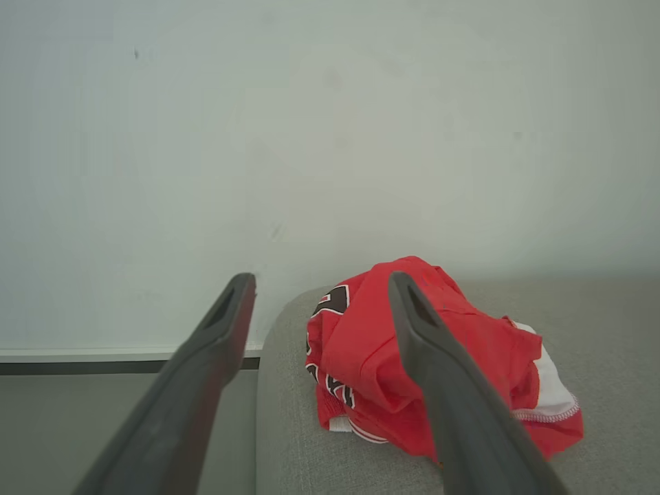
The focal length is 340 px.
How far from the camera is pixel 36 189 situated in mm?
481

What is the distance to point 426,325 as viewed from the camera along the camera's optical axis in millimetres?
85

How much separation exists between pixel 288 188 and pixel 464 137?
0.278 meters

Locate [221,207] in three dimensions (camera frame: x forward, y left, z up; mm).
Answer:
(527, 168, 62)

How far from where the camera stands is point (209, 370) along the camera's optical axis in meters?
0.074

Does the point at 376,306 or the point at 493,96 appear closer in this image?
the point at 376,306

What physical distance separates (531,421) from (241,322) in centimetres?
29.1

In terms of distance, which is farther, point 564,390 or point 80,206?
point 80,206

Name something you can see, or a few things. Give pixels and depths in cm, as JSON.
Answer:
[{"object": "clothing", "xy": [353, 357], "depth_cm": 22.2}]

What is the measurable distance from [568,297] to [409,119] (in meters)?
0.351

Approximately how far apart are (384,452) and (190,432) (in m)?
0.259

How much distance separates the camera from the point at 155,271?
56.9 centimetres

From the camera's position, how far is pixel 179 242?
54.8cm

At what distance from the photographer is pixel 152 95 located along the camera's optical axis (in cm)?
44.3

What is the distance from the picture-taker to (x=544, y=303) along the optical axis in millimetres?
453

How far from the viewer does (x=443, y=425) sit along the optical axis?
0.066 m

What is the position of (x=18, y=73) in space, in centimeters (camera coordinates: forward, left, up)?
(41.2, 38.6, 21.7)

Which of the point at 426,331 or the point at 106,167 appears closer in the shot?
the point at 426,331
